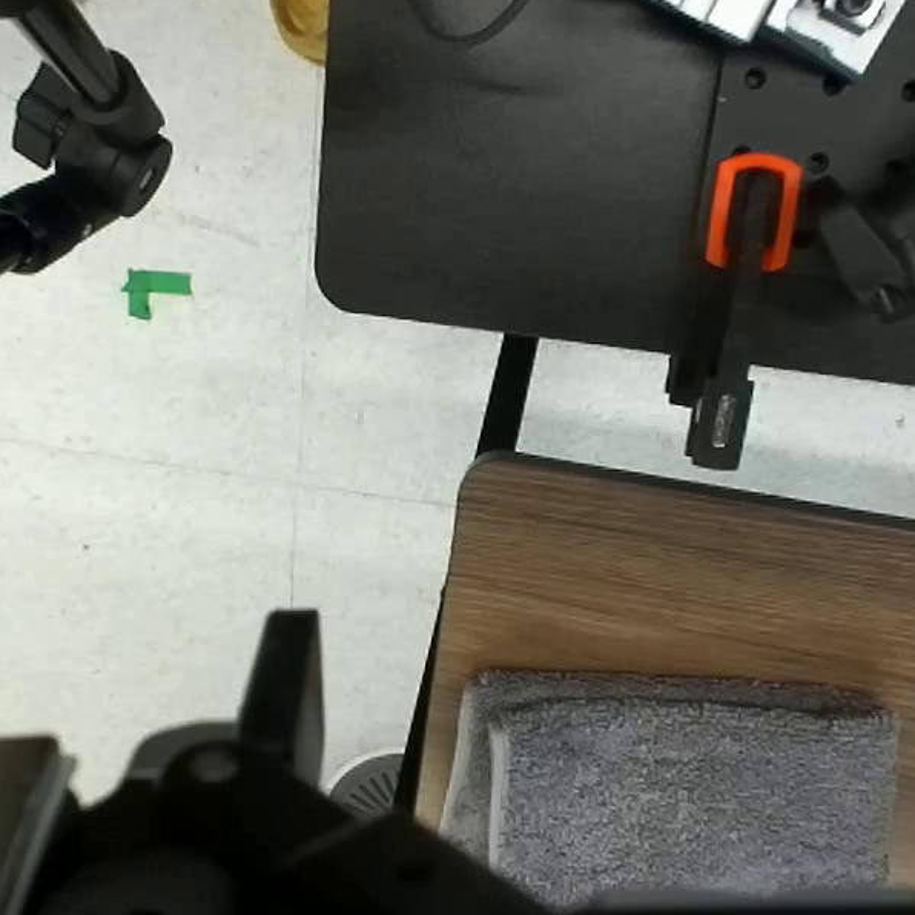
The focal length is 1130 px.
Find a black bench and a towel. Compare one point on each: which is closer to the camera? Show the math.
Black bench: pixel (518, 169), depth: about 41.9 cm
Towel: pixel (693, 791), depth: about 47.1 cm
Depths: 41.9 < 47.1
Answer: black bench
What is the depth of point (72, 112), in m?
0.378
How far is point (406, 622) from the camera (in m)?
1.315
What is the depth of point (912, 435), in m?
1.140
